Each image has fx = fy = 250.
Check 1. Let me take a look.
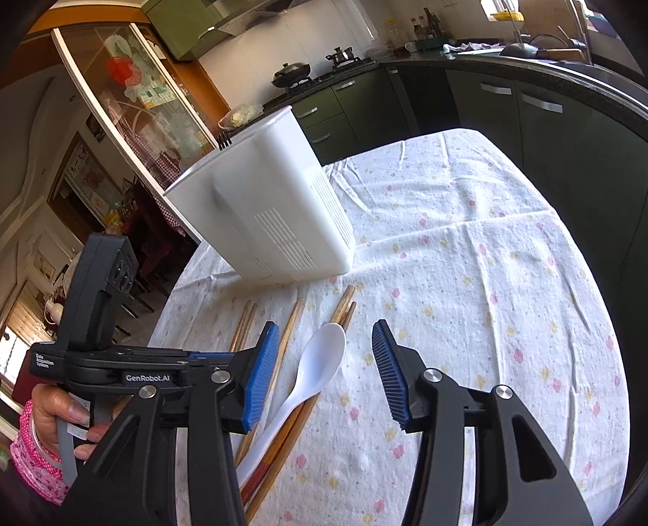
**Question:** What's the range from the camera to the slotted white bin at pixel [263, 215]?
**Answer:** About 20.4cm

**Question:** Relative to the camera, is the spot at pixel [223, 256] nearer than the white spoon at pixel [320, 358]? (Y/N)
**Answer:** N

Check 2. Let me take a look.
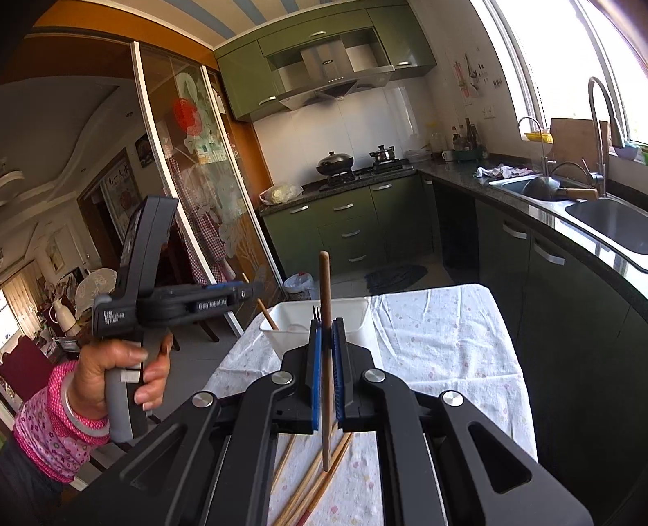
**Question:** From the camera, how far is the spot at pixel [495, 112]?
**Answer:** About 112.7cm

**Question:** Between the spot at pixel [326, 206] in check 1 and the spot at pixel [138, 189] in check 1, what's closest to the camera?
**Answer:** The spot at pixel [326, 206] in check 1

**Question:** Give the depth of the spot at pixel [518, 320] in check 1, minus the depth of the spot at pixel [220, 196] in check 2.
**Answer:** -135.2cm

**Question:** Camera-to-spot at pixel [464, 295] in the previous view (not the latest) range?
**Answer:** About 17.5cm

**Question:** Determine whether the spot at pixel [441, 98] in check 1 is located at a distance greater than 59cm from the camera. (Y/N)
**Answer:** Y

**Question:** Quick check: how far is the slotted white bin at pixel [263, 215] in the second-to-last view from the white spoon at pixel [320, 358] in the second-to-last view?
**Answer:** About 12.5cm

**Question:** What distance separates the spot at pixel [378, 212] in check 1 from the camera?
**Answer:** About 29.3cm

